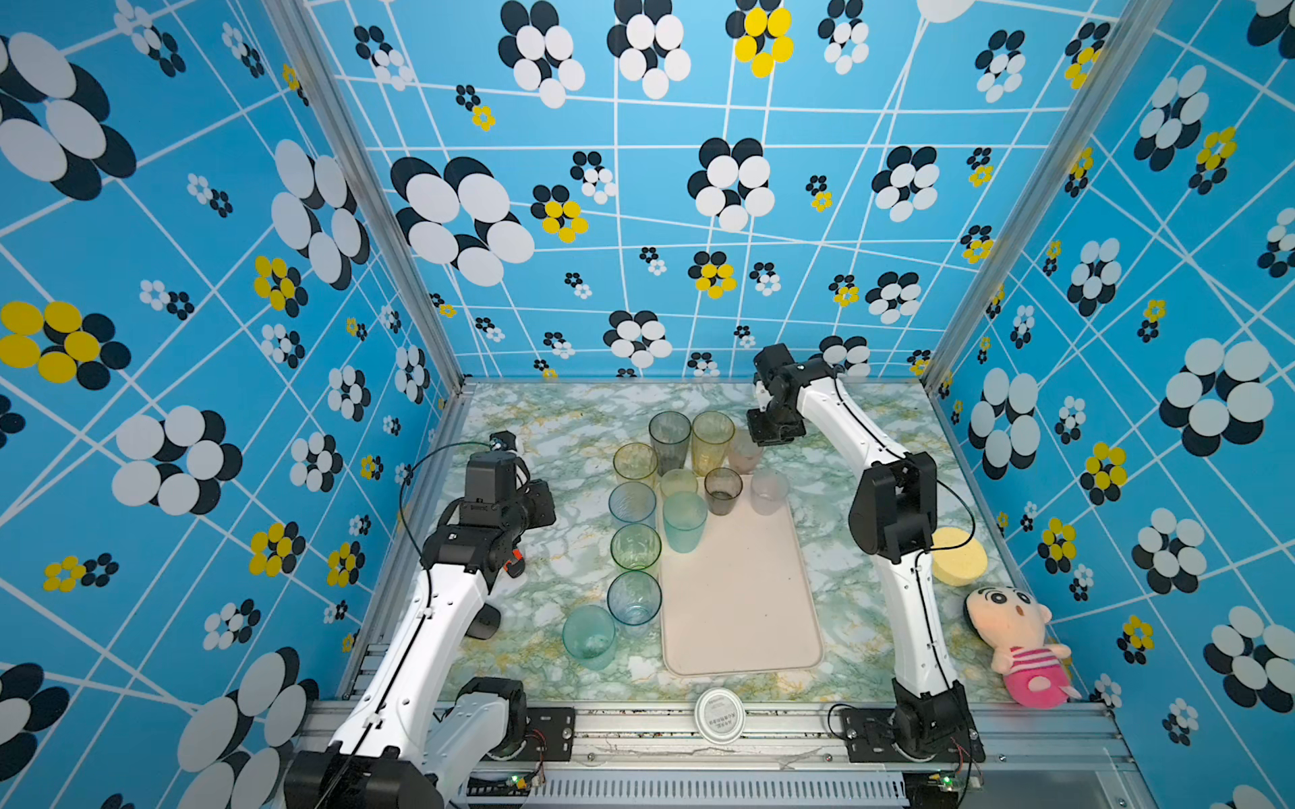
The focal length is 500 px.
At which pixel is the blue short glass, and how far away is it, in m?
(630, 501), 0.929 m
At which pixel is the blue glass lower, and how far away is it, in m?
(633, 603), 0.860 m
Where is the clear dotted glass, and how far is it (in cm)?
(767, 489), 100.9 cm
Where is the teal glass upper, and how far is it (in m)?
(686, 516), 0.939 m
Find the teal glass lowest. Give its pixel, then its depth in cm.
(590, 635), 84.3 cm
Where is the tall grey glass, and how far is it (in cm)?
(669, 442), 95.7 cm
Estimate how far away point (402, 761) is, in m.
0.396
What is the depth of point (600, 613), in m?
0.766
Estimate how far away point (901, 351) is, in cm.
120.6
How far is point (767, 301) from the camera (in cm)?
109.9
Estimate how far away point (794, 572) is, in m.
0.926
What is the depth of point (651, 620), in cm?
73.7
